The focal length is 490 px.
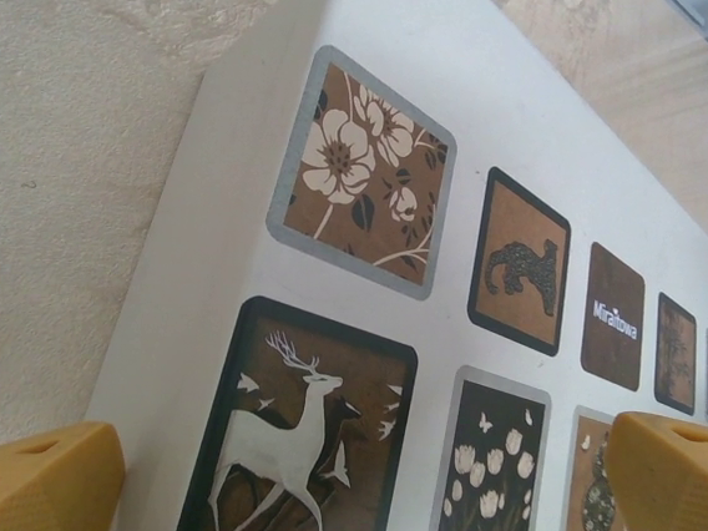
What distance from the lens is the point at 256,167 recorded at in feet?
0.288

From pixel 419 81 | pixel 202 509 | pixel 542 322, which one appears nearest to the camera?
pixel 202 509

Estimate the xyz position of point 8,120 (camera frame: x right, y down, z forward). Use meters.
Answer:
(-0.093, -0.039, 0.129)

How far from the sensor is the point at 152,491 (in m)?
0.079

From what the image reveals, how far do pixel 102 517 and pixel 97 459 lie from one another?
0.45 inches

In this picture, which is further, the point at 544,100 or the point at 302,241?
the point at 544,100

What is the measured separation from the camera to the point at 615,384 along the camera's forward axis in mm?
148

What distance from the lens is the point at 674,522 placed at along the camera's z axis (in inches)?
2.96

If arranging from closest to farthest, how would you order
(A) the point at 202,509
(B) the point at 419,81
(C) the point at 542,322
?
(A) the point at 202,509 < (B) the point at 419,81 < (C) the point at 542,322

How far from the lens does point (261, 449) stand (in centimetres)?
7.6

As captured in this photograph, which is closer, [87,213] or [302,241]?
[302,241]

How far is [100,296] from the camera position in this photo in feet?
0.458

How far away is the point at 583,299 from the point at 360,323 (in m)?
0.083

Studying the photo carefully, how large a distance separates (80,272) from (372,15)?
104mm

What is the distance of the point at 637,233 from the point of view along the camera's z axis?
0.547 feet

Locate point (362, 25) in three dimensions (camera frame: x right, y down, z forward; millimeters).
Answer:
(2, -47, 95)

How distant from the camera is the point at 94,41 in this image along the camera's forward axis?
14.3 centimetres

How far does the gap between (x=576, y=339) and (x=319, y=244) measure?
8.9cm

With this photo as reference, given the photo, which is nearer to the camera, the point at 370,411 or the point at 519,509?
the point at 370,411

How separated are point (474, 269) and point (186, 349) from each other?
63mm

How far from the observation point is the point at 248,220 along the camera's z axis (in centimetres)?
8.2

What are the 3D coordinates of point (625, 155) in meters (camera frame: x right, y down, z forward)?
(0.093, -0.038, 0.165)

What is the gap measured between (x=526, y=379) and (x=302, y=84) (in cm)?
8.7
